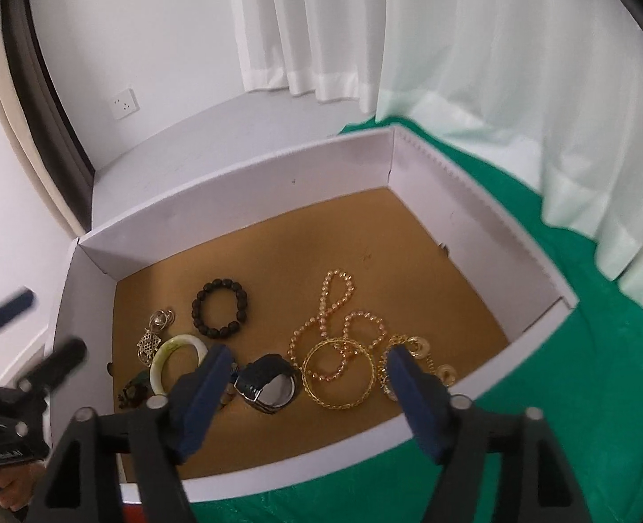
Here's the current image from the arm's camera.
- Please tell me the depth of the surface at (374, 113) as seen from the camera. Give it in centimeters. Digits only.
= 54.6
- Less than 30 cm from the camera: is that where the surface at (346, 84) is? Return a boolean.
= False
- Determine whether the surface at (98, 167) is positioned farther from the camera than the surface at (326, 58). Return a boolean.
= True
- Would you say the surface at (471, 129) or the surface at (135, 113) is farther from the camera?
= surface at (135, 113)
- What distance separates the surface at (321, 120) from the camera in centimeters? Digits only.
= 62.6
- Between the surface at (321, 120) and the surface at (346, 84), how far is it in centimeters? Digits only.
= 11.7
